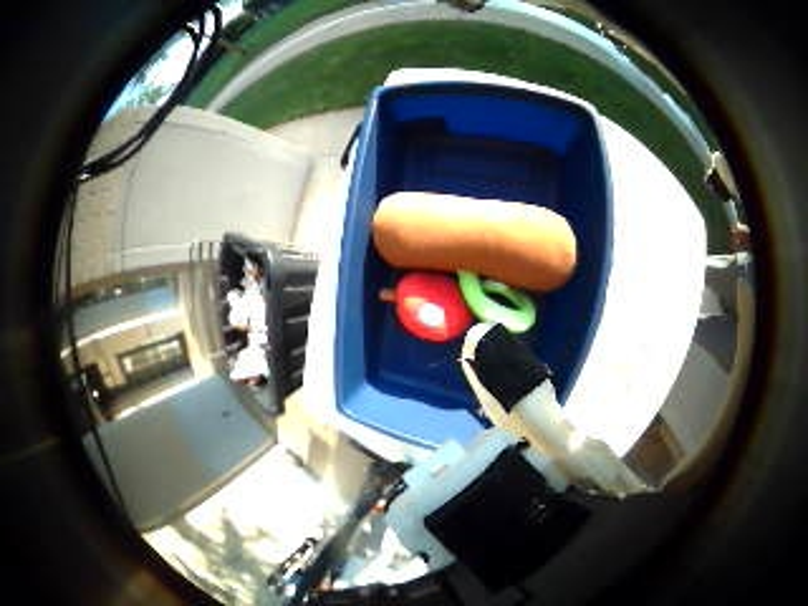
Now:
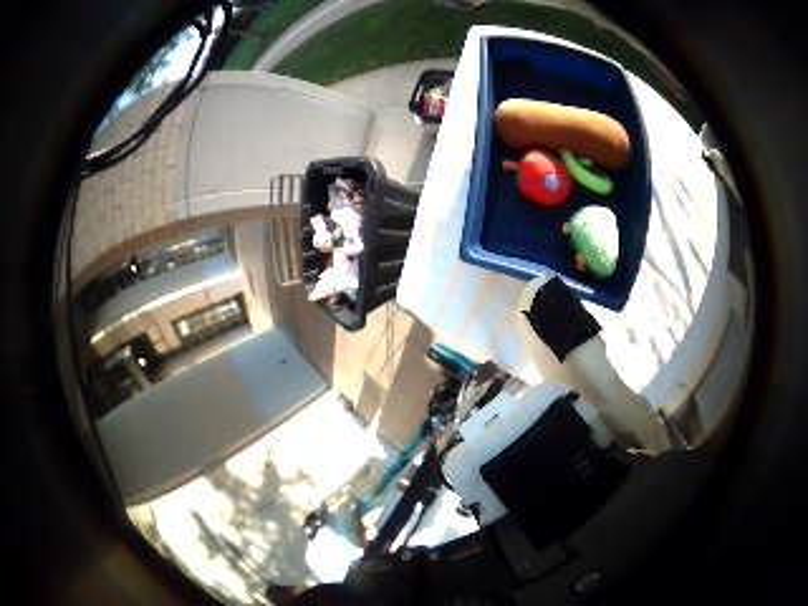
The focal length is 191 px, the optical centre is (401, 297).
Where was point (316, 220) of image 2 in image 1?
[232, 297]
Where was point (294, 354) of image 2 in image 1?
[236, 407]
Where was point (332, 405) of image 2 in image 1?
[280, 460]
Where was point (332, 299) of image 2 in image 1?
[251, 380]
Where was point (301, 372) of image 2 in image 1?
[246, 426]
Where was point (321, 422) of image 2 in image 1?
[273, 478]
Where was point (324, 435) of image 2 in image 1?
[278, 491]
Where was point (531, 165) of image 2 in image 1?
[405, 311]
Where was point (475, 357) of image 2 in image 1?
[387, 458]
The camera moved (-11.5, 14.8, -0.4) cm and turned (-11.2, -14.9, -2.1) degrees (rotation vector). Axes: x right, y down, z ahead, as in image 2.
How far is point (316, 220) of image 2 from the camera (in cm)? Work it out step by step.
In image 1: (232, 297)
Lens distortion: too large to triangulate
Estimated depth ~ 64.0 cm
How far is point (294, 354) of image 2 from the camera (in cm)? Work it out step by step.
In image 1: (236, 407)
Lens distortion: too large to triangulate
Estimated depth ~ 341.9 cm
